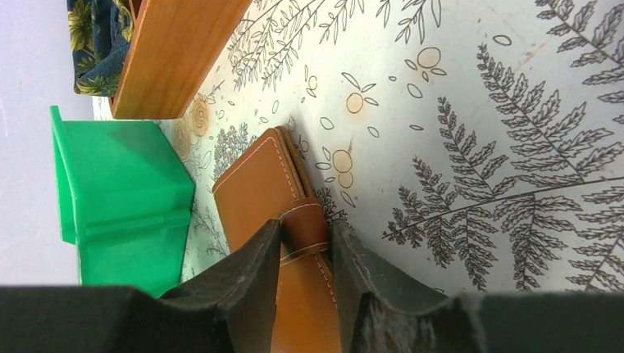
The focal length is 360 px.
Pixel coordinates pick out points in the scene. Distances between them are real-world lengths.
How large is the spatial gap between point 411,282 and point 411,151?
0.053 meters

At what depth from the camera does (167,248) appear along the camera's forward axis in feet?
0.925

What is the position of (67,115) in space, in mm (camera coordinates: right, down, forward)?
(-387, -97, 554)

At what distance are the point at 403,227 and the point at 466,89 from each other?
51 millimetres

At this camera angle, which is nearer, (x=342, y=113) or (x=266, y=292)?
(x=266, y=292)

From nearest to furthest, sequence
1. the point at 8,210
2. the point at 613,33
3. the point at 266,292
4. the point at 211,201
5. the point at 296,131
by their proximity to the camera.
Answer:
1. the point at 613,33
2. the point at 266,292
3. the point at 296,131
4. the point at 211,201
5. the point at 8,210

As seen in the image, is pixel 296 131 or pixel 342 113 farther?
pixel 296 131

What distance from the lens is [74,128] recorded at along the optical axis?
271 millimetres

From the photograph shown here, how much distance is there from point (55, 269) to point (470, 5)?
2.264 feet

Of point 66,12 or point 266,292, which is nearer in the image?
point 266,292

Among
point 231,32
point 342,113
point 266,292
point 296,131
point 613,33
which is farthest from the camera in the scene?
point 231,32

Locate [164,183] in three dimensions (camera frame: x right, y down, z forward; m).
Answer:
(-0.107, 0.005, 0.255)

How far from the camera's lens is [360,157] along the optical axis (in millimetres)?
140

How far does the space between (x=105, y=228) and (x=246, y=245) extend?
0.544 feet

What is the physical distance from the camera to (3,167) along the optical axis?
0.514 m

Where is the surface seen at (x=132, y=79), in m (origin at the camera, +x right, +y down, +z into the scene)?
(-0.107, -0.058, 0.209)

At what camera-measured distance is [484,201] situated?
104mm

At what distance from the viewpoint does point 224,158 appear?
227 millimetres

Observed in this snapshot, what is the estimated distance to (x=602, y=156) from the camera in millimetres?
83

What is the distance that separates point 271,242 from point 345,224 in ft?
0.108

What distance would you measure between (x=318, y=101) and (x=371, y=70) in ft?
0.102

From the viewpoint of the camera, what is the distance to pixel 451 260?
0.374 ft

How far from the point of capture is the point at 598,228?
0.277 feet
